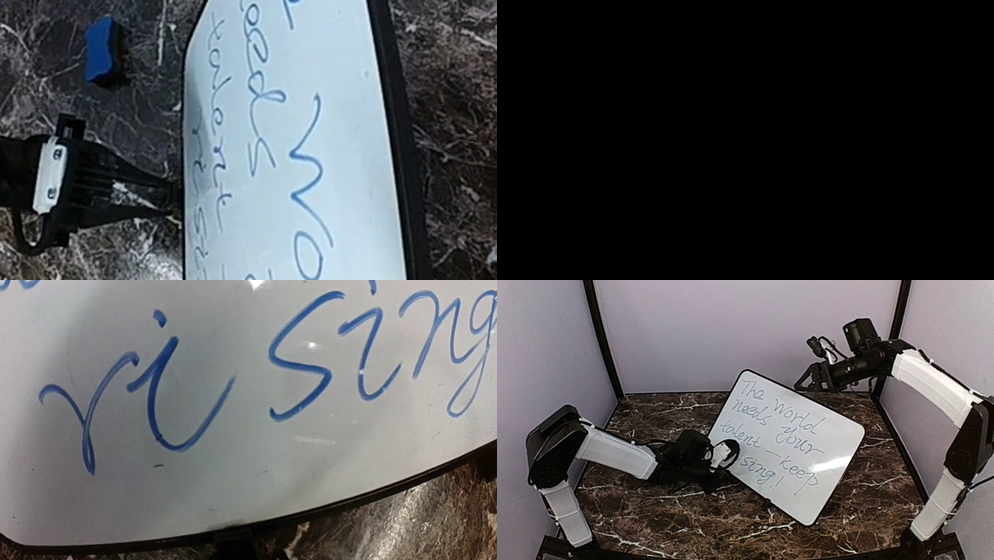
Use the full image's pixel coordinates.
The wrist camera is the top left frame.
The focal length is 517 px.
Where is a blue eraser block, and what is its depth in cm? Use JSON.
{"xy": [103, 50], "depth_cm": 52.2}
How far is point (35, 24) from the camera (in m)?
0.639
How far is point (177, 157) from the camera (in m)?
0.454
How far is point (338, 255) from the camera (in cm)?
13.7
